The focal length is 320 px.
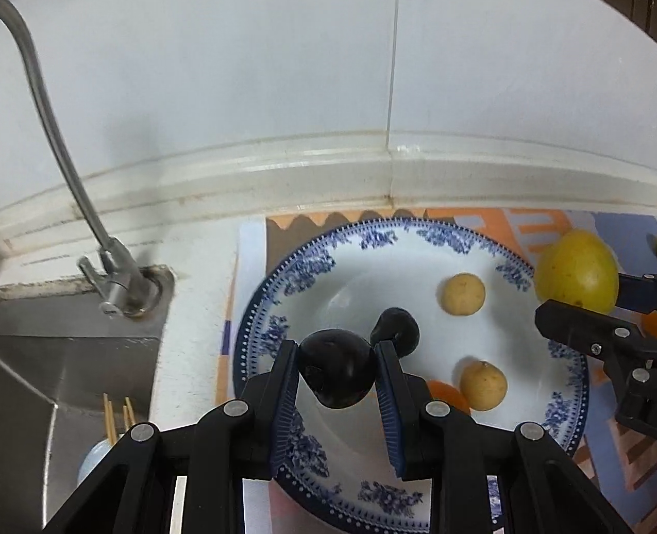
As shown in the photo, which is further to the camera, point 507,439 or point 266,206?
point 266,206

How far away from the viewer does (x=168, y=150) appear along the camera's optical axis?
0.765ft

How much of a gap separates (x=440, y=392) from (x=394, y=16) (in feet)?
0.792

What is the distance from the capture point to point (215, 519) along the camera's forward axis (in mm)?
40

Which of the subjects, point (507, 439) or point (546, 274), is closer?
point (507, 439)

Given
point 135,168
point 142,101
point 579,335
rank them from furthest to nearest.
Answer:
point 135,168 → point 142,101 → point 579,335

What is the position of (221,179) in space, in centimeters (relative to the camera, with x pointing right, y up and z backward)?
(-9.0, 7.3, -24.7)

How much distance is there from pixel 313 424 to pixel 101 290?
160 millimetres

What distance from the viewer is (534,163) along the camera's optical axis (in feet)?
0.857

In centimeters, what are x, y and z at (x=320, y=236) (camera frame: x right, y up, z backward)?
(-0.6, 2.2, -22.6)

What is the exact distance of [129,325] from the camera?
0.211 metres

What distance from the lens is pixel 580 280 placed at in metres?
0.107

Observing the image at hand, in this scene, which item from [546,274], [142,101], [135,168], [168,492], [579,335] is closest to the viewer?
[168,492]

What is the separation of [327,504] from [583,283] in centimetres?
14.9

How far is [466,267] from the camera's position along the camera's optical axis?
0.700 ft

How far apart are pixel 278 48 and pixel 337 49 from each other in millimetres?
43

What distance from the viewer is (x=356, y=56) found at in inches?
7.74

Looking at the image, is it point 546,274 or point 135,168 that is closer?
point 546,274

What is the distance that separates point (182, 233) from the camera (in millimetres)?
258

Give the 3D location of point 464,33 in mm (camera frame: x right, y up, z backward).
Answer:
(104, 182, -180)

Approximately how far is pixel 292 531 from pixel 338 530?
26mm

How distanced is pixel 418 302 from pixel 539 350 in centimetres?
8.8

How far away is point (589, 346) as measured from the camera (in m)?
0.090
